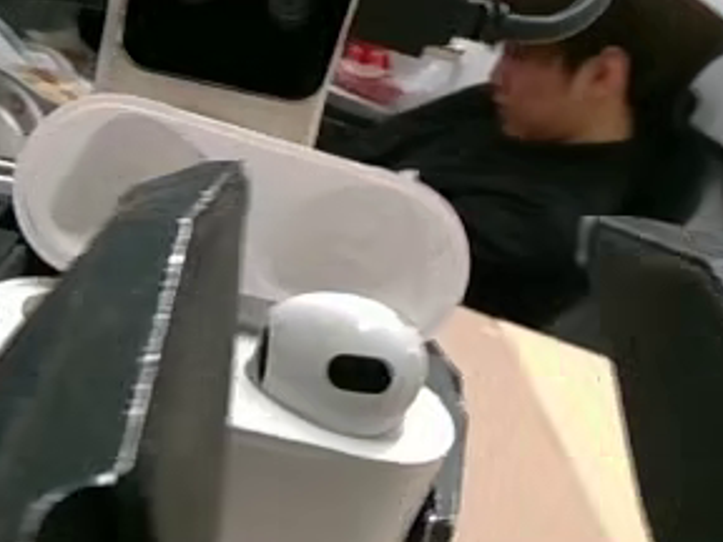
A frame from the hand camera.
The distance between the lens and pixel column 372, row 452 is 11.5 centimetres.
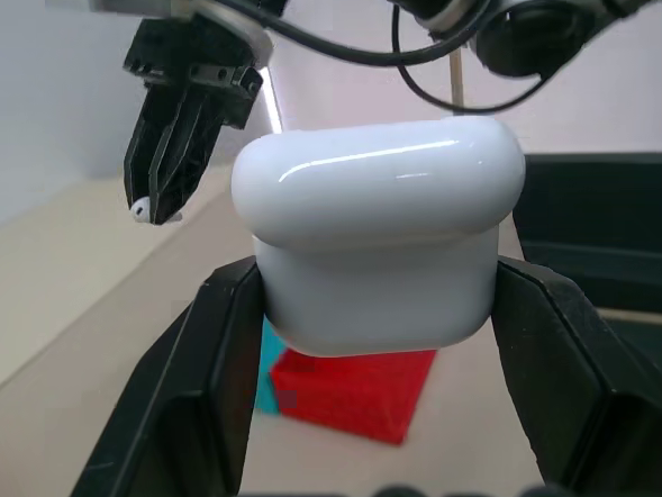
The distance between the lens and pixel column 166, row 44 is 20.6 centimetres.
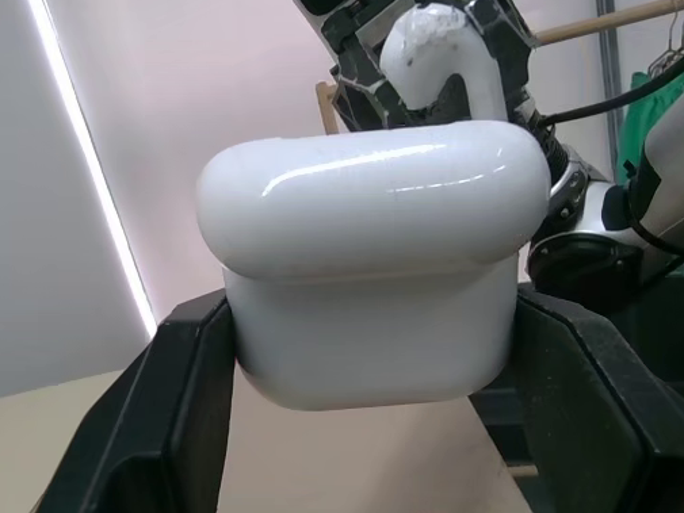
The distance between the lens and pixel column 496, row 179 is 7.5 centimetres.
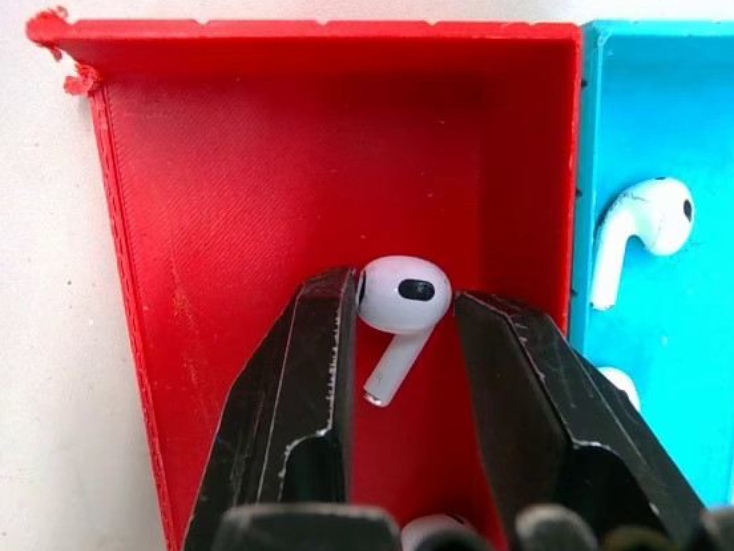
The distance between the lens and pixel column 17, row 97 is 9.0 centimetres.
